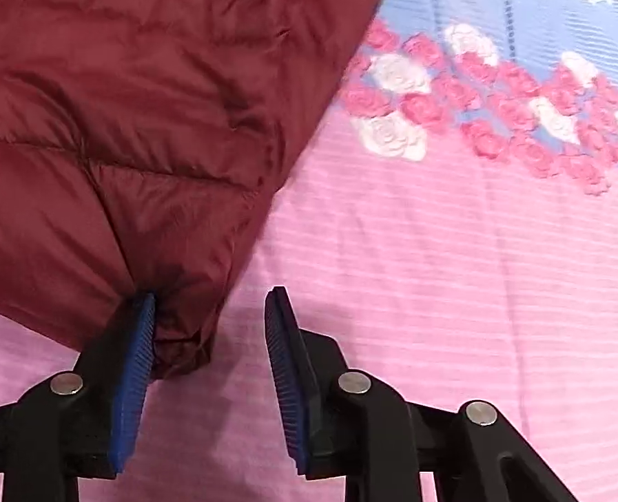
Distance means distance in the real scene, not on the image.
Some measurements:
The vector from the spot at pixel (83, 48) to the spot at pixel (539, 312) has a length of 18.6 centimetres.
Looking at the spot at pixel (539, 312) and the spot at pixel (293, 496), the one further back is the spot at pixel (539, 312).
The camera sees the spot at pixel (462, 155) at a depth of 20.2 centimetres.
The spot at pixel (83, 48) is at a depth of 9.9 centimetres.
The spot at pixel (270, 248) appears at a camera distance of 16.7 centimetres.
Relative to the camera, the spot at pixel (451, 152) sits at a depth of 20.3 centimetres.
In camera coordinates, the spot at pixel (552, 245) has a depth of 16.9 centimetres.
